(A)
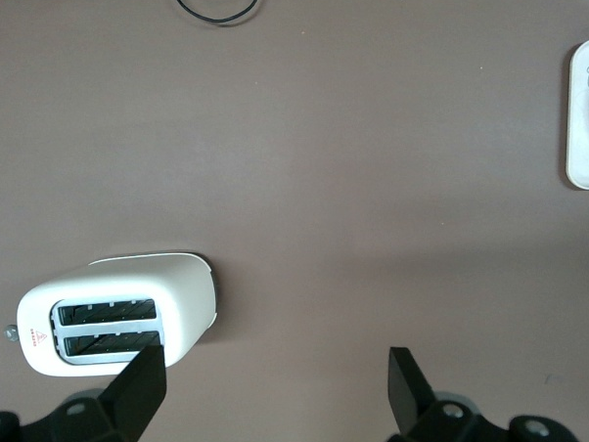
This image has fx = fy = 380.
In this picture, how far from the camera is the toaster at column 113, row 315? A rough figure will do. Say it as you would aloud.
fifty centimetres

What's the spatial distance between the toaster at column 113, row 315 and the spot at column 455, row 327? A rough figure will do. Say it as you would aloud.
fifty-two centimetres

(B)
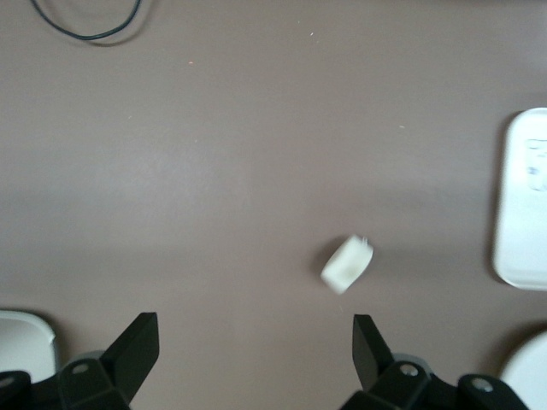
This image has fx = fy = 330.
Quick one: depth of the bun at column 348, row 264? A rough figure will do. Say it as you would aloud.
forty-two centimetres

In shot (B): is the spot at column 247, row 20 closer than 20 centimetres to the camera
no

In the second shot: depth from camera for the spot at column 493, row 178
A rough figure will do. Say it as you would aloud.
forty-one centimetres

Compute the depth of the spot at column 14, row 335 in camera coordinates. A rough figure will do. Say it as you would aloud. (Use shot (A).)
sixty-five centimetres

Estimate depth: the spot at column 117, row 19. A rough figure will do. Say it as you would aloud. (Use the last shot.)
forty-one centimetres

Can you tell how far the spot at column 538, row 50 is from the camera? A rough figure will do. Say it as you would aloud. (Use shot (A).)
fifty-six centimetres

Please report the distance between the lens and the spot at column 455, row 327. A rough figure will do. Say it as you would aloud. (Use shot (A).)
sixty-one centimetres

